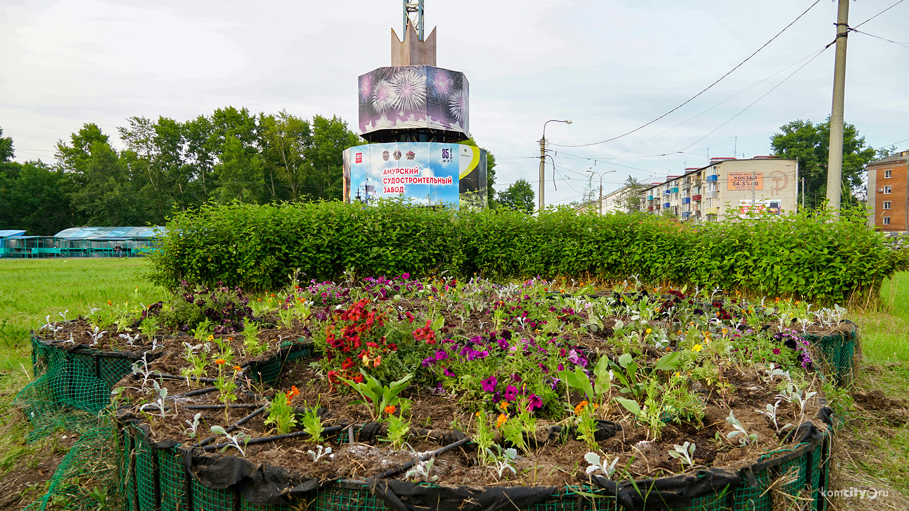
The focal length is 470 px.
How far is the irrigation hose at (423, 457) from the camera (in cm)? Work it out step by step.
Edge pixels: (378, 477), (469, 439)
Physical size: about 35.7 cm
Apparent size = sqrt((469 - 378)^2 + (477 - 439)^2) = 99 px
Distance = focal length * physical size / apparent size = 470 * 35.7 / 99 = 169.5 cm
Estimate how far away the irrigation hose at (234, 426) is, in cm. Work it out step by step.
Edge pixels: (197, 446), (268, 405)
Physical size: about 33.5 cm
Apparent size = sqrt((268 - 197)^2 + (446 - 405)^2) = 82 px
Distance = focal length * physical size / apparent size = 470 * 33.5 / 82 = 192.0 cm
